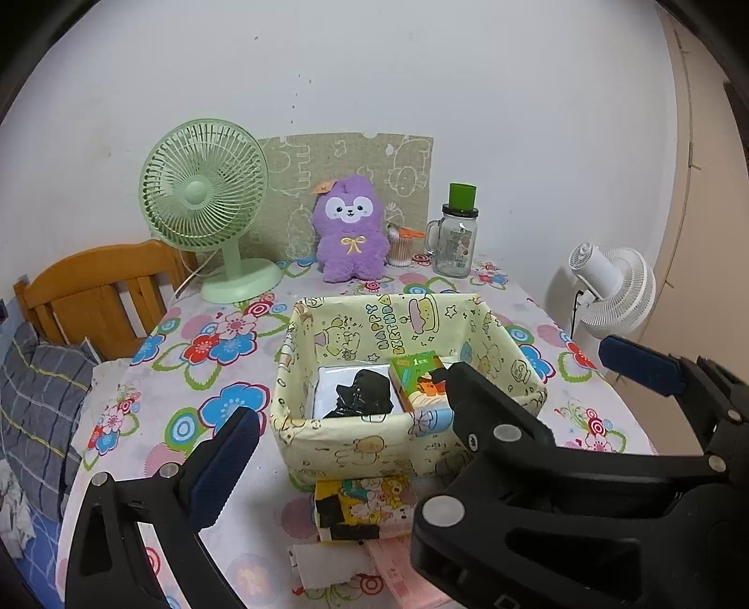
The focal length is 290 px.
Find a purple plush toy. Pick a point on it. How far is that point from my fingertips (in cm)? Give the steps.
Where the fingertips would meet: pixel (376, 402), depth: about 13.1 cm
Purple plush toy: pixel (347, 216), depth: about 50.5 cm
Ahead = object depth - fingertip depth = 50.5 - 13.1 = 37.4 cm
Right of the fingertips: about -5.6 cm
Down from the fingertips: about -23.9 cm
Distance = sqrt(ahead^2 + right^2 + down^2) = sqrt(37.4^2 + (-5.6)^2 + (-23.9)^2) = 44.7 cm
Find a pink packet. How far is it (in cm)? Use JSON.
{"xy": [386, 548], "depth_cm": 16.2}
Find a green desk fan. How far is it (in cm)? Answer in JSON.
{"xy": [204, 178], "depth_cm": 31.0}
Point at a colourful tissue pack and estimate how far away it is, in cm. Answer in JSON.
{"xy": [368, 508], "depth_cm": 17.3}
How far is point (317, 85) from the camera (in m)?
0.423
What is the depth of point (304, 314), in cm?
27.1
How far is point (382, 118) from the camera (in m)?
0.488
